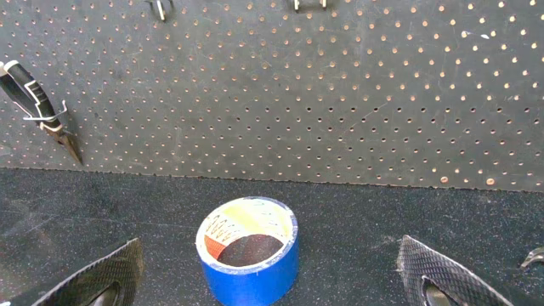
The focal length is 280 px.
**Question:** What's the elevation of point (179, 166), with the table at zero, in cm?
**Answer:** Its height is 1.6 centimetres.

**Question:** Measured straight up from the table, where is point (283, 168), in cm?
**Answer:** Its height is 1.9 centimetres.

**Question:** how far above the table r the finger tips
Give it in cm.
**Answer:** I'd estimate 15.4 centimetres.

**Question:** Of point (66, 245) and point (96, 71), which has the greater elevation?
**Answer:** It's point (96, 71).

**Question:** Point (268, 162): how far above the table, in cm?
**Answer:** It's 2.8 centimetres up.

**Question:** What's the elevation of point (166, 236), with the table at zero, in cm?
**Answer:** It's 0.0 centimetres up.

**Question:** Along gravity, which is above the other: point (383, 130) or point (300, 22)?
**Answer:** Point (300, 22) is higher.

